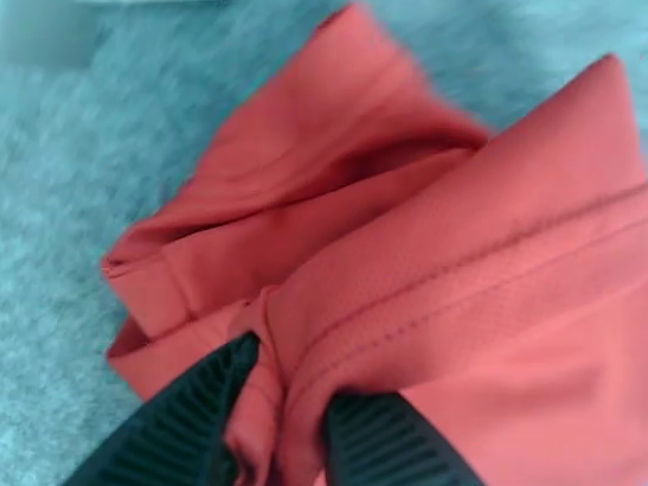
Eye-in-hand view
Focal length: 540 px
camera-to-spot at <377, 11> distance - 19.8 cm
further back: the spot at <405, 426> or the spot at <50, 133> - the spot at <50, 133>
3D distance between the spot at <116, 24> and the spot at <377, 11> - 9.5 cm
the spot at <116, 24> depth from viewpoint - 19.8 cm
